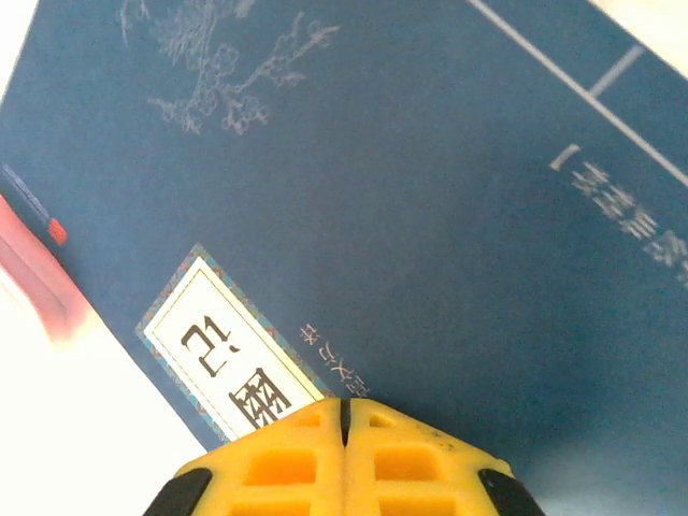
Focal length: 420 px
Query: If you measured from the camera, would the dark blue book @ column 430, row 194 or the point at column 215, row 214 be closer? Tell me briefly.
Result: the dark blue book @ column 430, row 194
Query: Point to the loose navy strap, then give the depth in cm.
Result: I don't see any loose navy strap in this image.
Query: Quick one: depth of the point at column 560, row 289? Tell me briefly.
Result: Somewhere near 7.9 cm.
